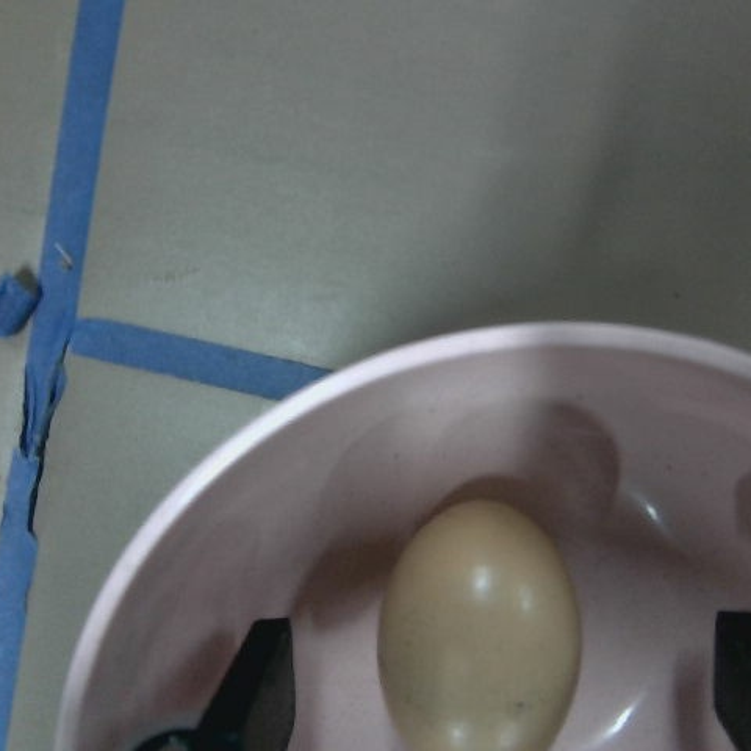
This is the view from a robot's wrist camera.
Prompt: my fingertips and the egg: how far apart? Give it in centimeters.
Response: 2 centimetres

